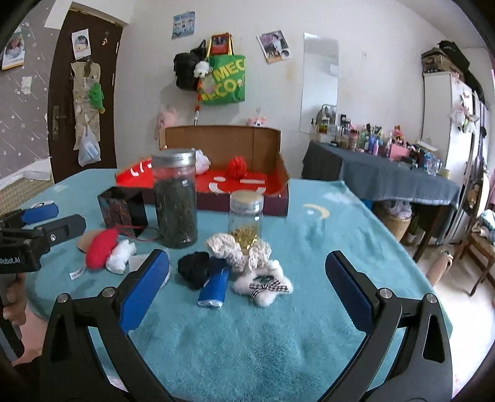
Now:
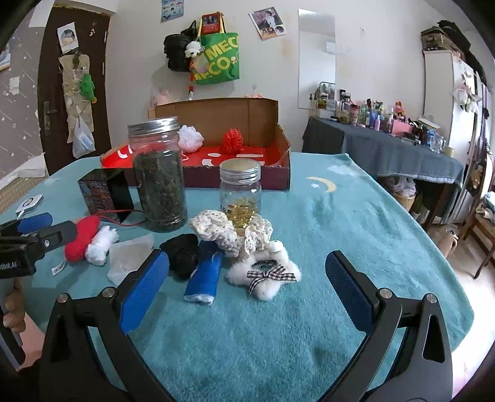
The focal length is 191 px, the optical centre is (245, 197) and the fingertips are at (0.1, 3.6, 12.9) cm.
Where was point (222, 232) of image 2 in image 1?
[232, 251]
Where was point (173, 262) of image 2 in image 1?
[189, 274]
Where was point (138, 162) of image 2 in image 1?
[160, 189]
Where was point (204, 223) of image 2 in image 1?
[217, 244]
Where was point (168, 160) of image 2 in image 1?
[185, 188]
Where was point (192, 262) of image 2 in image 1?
[205, 275]
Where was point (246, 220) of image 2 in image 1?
[249, 242]
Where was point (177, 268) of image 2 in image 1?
[192, 279]
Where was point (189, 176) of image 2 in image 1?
[200, 201]
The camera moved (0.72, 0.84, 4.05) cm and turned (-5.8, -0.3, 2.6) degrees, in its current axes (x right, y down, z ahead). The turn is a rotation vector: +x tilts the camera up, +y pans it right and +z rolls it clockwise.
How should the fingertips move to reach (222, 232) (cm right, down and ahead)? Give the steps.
Same point in image 1: (232, 251)
Lens distortion: small
With the camera's turn undone = (232, 251) rotated by (5.8, 0.3, -2.6) degrees = (235, 231)
Shift in x = 235 - 222 = 13 px
Pixels from centre = 235 - 245 = -10 px
Depth = (focal length × move right - pixels from centre × move ahead) / shift = (191 × 0.72 - (-10) × 4.05) / 13 = (137.52 - (-40.5)) / 13 = 178.02 / 13 = 13.7 cm
Right of the camera = (x - centre x) × depth / focal length = (222 - 245) × 13.7 / 191 = -1.6 cm
Down from the camera = (y - centre y) × depth / focal length = (232 - 197) × 13.7 / 191 = 2.5 cm
Offset = (right, down, depth) - fingertips = (-1.6, 2.5, 13.7) - (0.1, 3.6, 12.9) = (-1.7, -1.1, 0.8) cm
Between the fingers? maybe
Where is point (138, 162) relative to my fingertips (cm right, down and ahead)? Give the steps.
Same point in image 1: (160, 189)
Lens distortion: too large to triangulate
Depth by eye ≈ 17.1 cm
Right of the camera ≈ -11.0 cm
Down from the camera ≈ -3.5 cm
Offset = (right, down, depth) - fingertips = (-11.0, -3.5, 17.1) - (0.1, 3.6, 12.9) = (-11.1, -7.1, 4.2) cm
Between the fingers? no
